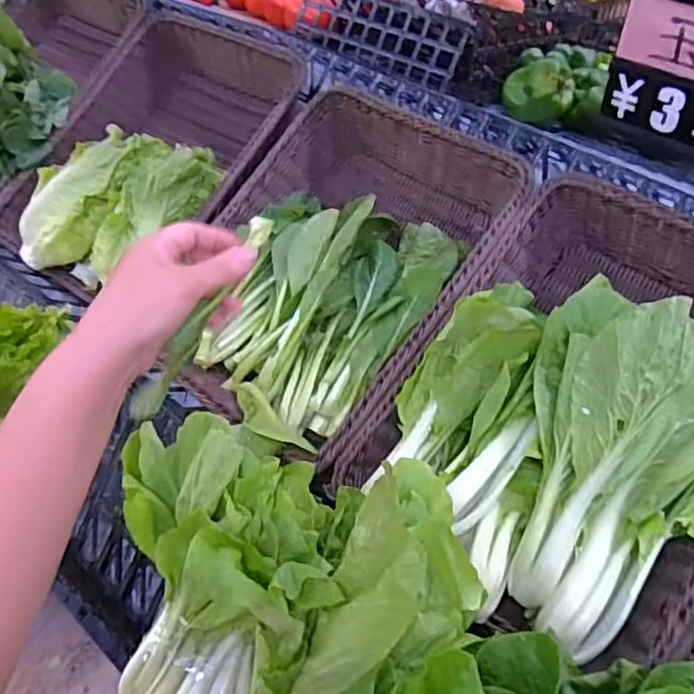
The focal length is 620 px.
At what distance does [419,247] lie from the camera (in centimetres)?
63.9

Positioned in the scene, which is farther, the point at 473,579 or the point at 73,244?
the point at 73,244

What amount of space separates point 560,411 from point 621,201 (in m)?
0.24

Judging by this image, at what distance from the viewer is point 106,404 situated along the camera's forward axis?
369mm

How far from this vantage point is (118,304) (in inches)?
14.54

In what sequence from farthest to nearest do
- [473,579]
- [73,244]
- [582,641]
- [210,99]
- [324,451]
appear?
[210,99], [73,244], [324,451], [582,641], [473,579]

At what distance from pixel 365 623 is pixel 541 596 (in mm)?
180

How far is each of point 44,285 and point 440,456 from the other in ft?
1.63

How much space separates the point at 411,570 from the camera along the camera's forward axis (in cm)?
34.0

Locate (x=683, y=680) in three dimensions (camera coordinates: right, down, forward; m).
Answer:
(0.187, 0.186, 0.347)

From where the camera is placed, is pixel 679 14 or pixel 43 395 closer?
pixel 43 395

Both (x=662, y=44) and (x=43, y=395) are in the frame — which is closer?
(x=43, y=395)

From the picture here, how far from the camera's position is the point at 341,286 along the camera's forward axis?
2.147 ft

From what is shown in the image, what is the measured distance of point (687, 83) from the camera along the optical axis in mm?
611

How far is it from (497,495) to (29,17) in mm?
1024

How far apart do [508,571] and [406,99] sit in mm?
547

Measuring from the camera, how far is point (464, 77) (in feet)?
2.91

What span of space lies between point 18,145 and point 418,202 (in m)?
0.55

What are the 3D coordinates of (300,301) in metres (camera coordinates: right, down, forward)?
(-0.048, -0.047, 0.648)

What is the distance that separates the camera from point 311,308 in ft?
2.12

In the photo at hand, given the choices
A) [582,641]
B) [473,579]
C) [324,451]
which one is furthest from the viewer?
[324,451]

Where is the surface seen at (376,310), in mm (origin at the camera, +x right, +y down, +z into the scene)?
(30, -38, 637)

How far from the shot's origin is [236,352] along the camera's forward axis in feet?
2.26
